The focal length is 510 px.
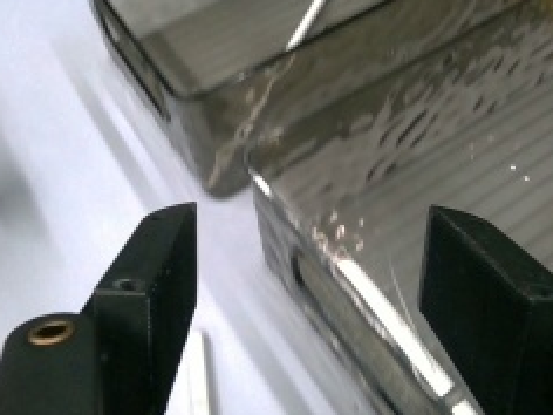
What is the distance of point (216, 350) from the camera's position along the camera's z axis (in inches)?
8.76

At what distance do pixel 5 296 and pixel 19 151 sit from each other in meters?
0.094

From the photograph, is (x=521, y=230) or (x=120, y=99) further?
(x=120, y=99)

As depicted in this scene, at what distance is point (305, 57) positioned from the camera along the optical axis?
0.220 metres

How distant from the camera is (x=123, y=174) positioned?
280mm

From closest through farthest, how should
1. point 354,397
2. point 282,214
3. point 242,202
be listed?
point 282,214 < point 354,397 < point 242,202

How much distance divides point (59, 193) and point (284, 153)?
0.145m

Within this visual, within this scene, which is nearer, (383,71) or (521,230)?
(521,230)

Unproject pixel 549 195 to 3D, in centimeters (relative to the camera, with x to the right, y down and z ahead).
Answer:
(13.4, -0.6, 25.3)

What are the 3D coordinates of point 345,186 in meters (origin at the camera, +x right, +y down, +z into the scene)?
(0.033, -0.010, 0.249)

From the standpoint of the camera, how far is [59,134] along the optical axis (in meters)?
0.299

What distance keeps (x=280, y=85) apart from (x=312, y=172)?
1.61 inches

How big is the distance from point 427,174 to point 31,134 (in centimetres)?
23.1

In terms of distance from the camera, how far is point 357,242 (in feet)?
0.808

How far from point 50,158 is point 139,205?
68mm

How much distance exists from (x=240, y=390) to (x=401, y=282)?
8.6 centimetres

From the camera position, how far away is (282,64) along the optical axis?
21.4 cm

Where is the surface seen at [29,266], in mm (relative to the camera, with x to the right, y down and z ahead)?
(-125, 30, 253)

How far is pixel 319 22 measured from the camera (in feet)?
1.101

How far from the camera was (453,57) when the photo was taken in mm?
222

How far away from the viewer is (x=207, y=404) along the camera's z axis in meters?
0.209

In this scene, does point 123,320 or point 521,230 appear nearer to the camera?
point 123,320

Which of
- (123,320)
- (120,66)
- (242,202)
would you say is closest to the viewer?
(123,320)
